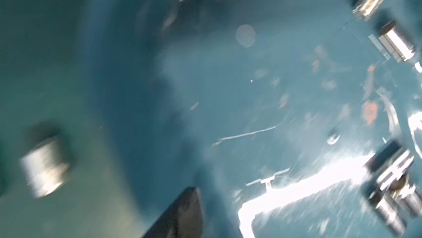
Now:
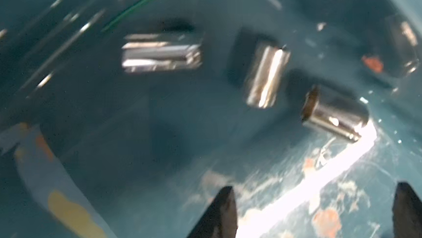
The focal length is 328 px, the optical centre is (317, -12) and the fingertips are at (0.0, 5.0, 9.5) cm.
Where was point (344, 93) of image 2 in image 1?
[407, 32]
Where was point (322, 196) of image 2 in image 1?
[372, 93]
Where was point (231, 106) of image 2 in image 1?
[344, 13]
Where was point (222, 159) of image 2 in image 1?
[329, 43]
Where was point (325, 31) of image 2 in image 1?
out of view
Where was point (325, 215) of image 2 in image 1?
[369, 105]
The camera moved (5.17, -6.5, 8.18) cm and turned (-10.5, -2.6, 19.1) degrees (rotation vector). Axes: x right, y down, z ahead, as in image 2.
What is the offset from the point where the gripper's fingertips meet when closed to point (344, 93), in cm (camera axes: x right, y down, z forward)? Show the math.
Match in image 1: (407, 32)
Lens distortion: small
Without the rotation = (407, 32) rotated by (10.5, 2.6, -19.1) degrees = (423, -62)
Shift in y = -62 − 93 = -155 px
Pixels from centre = -62 − (-12) = -50 px
Depth = (focal length × move down − pixels from centre × move ahead) ÷ shift = (328 × (-6.5) − (-50) × 8.18) ÷ (-155) = (-2132 − (-409)) ÷ (-155) = -1723 ÷ (-155) = 11.1 cm
Right of the camera ≈ 0.9 cm
Down from the camera ≈ 3.3 cm
Offset = (right, down, depth) − fingertips = (0.9, 3.3, 11.1) − (0.0, 5.0, 9.5) = (0.9, -1.7, 1.6) cm
Between the fingers? no
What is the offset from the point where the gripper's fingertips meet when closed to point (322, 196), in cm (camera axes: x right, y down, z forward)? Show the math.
Match in image 1: (372, 93)
Lens distortion: small
Without the rotation = (372, 93) rotated by (10.5, 2.6, -19.1) degrees = (406, 6)
Shift in y = 6 − 196 = -190 px
Pixels from centre = 6 − (-12) = 18 px
Depth = (focal length × move down − pixels from centre × move ahead) ÷ shift = (328 × (-6.5) − 18 × 8.18) ÷ (-190) = (-2132 − 147.24) ÷ (-190) = -2279.24 ÷ (-190) = 12.0 cm
Right of the camera ≈ 0.2 cm
Down from the camera ≈ 7.1 cm
Offset = (right, down, depth) − fingertips = (0.2, 7.1, 12.0) − (0.0, 5.0, 9.5) = (0.2, 2.1, 2.5) cm
Between the fingers? no
